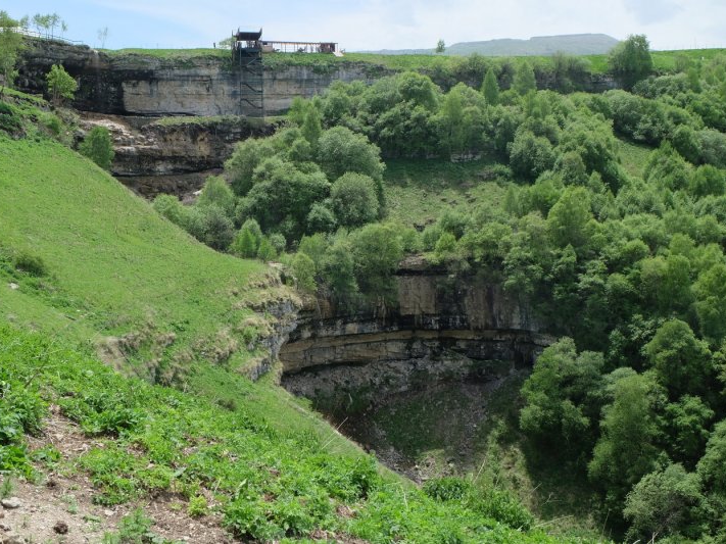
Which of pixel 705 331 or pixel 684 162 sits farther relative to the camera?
pixel 684 162

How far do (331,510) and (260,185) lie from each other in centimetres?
4122

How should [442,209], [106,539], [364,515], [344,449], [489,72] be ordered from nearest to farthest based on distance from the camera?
[106,539] → [364,515] → [344,449] → [442,209] → [489,72]

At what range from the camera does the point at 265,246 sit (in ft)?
151

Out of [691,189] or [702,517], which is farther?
[691,189]

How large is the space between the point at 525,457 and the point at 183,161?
35.9 metres

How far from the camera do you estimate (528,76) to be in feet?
244

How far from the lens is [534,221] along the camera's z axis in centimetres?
4930

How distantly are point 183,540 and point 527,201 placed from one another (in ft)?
149

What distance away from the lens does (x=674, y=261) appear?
4481cm

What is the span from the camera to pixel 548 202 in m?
53.6

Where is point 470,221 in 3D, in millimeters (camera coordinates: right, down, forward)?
(6940, -3242, 51877)

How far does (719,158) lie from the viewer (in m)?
69.6

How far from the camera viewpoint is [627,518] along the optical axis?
36.9 meters

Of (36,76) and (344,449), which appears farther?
(36,76)

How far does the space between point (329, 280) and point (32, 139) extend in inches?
726

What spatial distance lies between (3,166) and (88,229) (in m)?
6.06

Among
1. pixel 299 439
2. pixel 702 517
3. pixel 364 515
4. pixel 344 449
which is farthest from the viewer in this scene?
pixel 702 517

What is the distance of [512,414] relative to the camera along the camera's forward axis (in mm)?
46412

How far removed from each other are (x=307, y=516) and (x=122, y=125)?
5487 centimetres

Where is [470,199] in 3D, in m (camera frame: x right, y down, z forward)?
(8.05, -5.45, 60.15)

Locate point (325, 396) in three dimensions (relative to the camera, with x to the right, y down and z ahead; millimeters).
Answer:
(-2287, 7531, 48244)

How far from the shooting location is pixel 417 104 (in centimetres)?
6580
